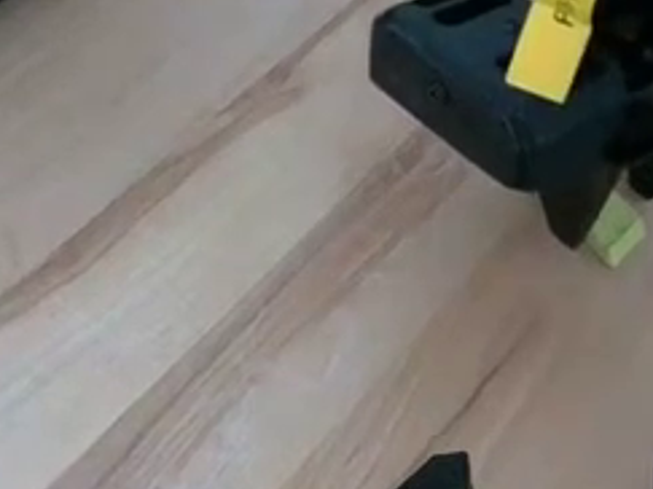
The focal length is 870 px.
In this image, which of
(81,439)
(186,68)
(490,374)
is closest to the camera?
(81,439)

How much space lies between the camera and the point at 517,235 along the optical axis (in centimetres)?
29.1

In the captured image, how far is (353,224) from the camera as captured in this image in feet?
0.932

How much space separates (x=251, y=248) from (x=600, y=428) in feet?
0.409

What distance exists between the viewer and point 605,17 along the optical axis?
198 mm

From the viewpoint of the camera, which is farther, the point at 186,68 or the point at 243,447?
the point at 186,68

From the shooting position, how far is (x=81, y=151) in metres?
0.281

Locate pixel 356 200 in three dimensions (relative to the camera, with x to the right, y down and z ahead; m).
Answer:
(0.011, -0.014, 0.288)

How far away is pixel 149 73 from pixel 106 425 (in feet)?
0.370

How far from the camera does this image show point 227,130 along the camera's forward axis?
11.43 inches

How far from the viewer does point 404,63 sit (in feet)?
0.649

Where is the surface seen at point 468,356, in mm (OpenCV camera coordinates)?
(45, 35, 272)

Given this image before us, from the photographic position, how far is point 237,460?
0.823ft

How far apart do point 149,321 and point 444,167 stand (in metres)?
0.108

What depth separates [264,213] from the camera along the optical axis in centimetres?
28.1

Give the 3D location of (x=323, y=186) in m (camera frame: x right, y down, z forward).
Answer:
(0.000, -0.018, 0.288)

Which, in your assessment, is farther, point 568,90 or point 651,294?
point 651,294

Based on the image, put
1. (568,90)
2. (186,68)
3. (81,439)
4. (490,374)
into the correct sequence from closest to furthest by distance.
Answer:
1. (568,90)
2. (81,439)
3. (490,374)
4. (186,68)

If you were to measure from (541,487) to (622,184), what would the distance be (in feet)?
0.382

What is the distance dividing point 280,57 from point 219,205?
2.29 inches

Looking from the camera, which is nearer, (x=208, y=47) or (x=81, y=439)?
(x=81, y=439)

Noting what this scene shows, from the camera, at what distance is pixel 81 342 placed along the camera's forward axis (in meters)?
0.258

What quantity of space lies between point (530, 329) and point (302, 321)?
0.244 feet
